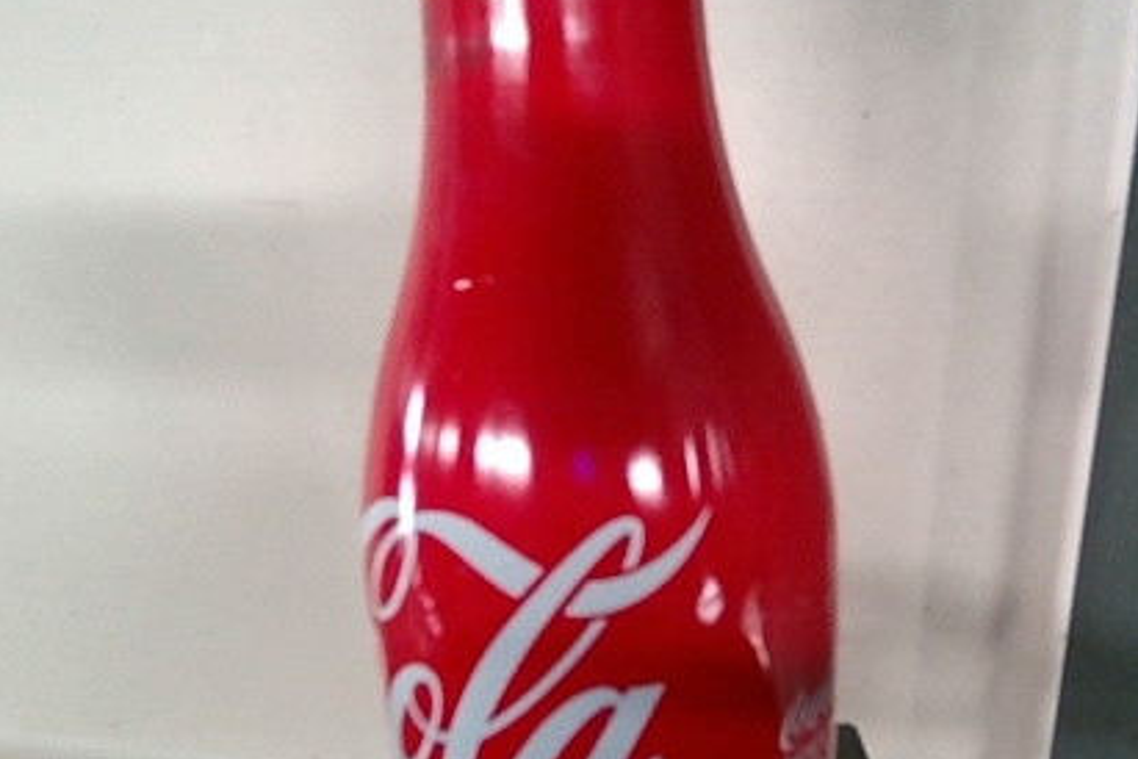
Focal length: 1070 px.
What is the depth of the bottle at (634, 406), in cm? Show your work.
True size ≈ 4.2 cm
Edge pixels: (376, 409), (813, 404)
Size in pixels = √((813 - 376)² + (409 - 404)²) = 437 px
Depth = focal length · true size / size in pixels = 1070 · 4.2 / 437 = 10.3 cm
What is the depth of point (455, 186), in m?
0.096
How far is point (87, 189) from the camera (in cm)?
20.0
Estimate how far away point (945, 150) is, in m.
0.179
